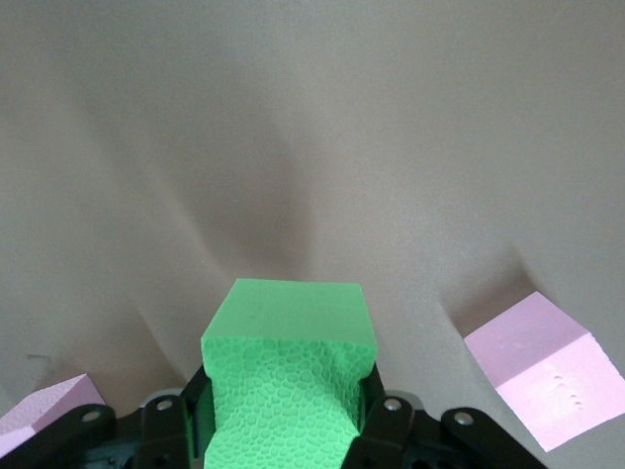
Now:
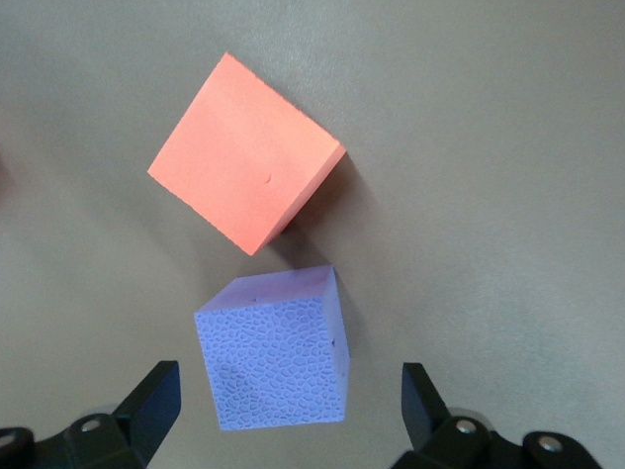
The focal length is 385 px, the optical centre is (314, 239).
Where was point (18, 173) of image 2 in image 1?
out of view
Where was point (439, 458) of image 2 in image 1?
on the gripper
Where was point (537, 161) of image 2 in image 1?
out of view
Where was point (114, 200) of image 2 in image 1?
out of view
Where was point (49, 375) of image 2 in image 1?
out of view
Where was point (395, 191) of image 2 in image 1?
out of view
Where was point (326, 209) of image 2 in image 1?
out of view
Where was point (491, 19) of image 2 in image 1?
out of view
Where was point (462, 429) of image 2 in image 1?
on the gripper
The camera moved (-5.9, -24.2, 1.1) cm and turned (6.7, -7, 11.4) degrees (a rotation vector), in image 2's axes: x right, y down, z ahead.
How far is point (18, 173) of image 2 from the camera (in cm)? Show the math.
In image 1: out of view, so can't triangulate
Depth ≈ 24.2 cm
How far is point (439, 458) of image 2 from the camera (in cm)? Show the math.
In image 1: it moves with the camera, so can't triangulate
Depth ≈ 8.9 cm
